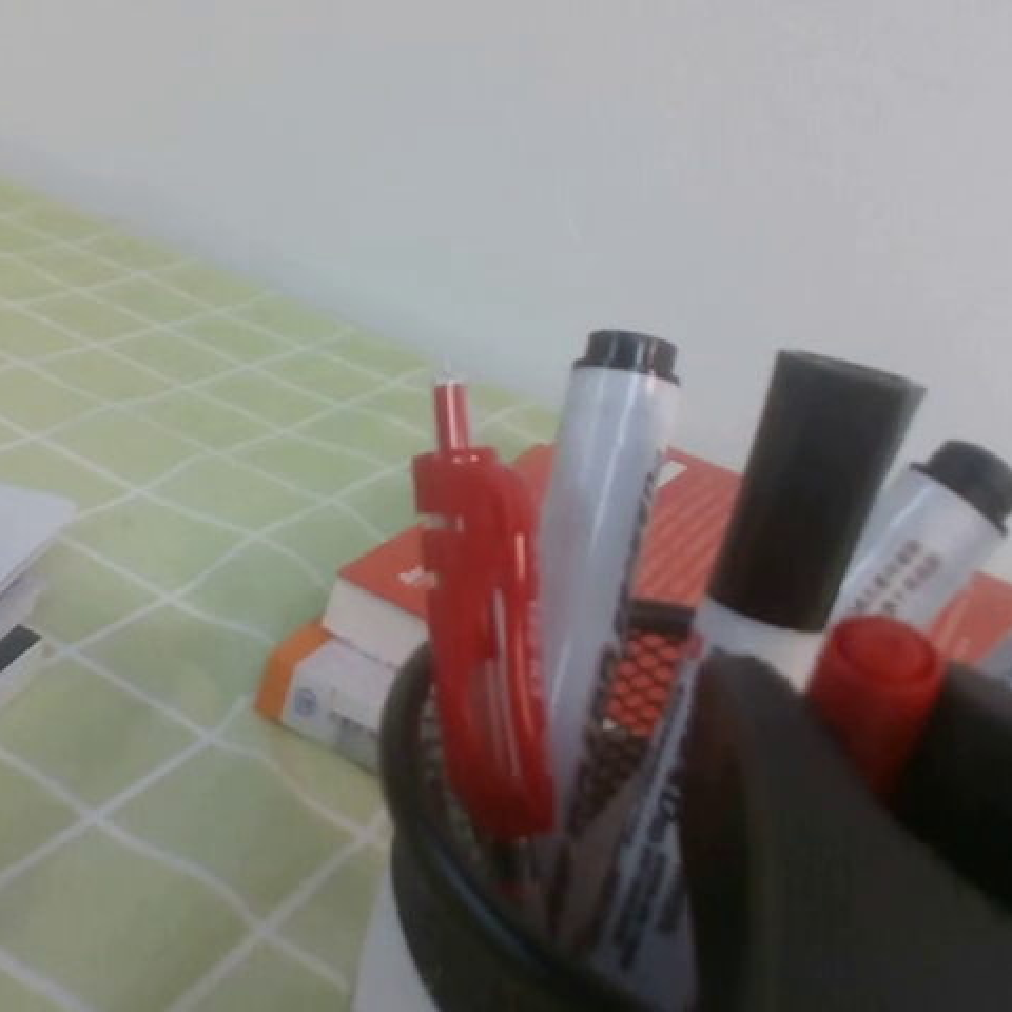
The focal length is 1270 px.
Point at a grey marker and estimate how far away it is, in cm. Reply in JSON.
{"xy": [604, 530], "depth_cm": 17.3}
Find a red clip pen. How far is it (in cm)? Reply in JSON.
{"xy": [488, 635], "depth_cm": 15.9}
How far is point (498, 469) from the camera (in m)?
0.163
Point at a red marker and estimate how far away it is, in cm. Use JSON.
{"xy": [876, 671], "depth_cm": 11.0}
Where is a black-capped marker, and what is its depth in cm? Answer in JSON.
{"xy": [804, 496], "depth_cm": 14.7}
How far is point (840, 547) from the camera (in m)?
0.148
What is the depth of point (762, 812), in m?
0.085
